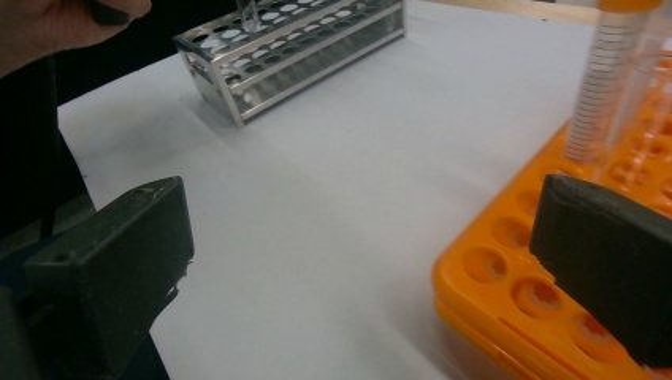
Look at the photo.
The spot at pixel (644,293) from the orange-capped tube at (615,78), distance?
128 mm
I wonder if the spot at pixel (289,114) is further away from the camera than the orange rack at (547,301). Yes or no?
Yes
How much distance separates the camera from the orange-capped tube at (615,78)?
149 mm
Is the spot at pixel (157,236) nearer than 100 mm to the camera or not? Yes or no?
Yes
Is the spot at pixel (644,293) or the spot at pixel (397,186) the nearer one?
The spot at pixel (644,293)
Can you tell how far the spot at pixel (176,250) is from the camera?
80 mm
